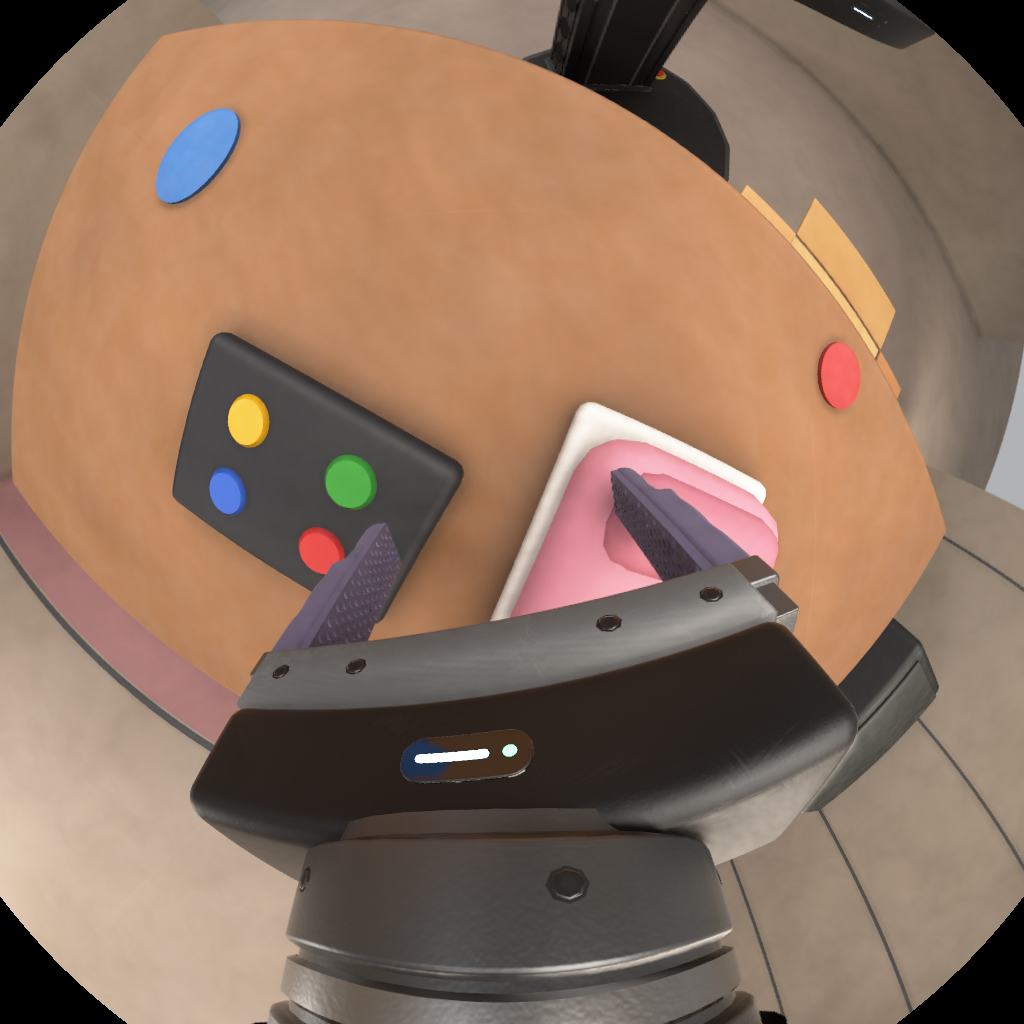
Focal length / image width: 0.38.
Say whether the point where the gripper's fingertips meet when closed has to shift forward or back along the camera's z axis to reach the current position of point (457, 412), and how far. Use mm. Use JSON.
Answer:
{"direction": "forward", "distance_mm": 63}

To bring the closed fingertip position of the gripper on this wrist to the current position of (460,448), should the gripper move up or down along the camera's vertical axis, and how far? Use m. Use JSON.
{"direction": "up", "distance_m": 0.046}

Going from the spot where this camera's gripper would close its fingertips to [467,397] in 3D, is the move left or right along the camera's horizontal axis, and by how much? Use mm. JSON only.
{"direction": "left", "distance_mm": 24}

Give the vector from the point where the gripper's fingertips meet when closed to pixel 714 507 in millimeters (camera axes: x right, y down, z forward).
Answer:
(116, -6, 6)

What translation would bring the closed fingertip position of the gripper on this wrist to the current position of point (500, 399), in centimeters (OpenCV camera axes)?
(-0.2, -7.7, 6.1)

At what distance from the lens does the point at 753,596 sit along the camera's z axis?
61 mm

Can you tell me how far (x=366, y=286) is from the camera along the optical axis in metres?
0.214

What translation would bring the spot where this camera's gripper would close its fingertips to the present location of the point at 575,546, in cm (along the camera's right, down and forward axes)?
(4.0, 1.6, 2.5)

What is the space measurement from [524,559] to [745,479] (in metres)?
0.176

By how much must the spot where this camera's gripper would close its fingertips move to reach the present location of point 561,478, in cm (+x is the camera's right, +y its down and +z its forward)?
(3.7, -2.5, 6.1)

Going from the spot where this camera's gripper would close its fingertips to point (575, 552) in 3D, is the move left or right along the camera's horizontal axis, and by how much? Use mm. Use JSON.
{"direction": "right", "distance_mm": 40}

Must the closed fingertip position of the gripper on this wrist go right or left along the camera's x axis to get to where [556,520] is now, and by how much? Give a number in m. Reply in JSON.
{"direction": "right", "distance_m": 0.032}

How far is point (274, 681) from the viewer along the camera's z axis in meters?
0.068

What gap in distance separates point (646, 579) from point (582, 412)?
0.109m

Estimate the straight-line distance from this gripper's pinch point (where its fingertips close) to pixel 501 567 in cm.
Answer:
11.3

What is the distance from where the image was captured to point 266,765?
4.5cm

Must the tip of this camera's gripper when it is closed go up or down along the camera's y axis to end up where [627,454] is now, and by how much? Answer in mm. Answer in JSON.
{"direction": "up", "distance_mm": 34}

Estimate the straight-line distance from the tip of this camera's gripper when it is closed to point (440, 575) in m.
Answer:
0.127

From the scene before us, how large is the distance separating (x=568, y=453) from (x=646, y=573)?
0.090 m

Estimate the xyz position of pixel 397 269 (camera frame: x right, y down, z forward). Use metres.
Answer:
(-0.075, -0.159, 0.212)
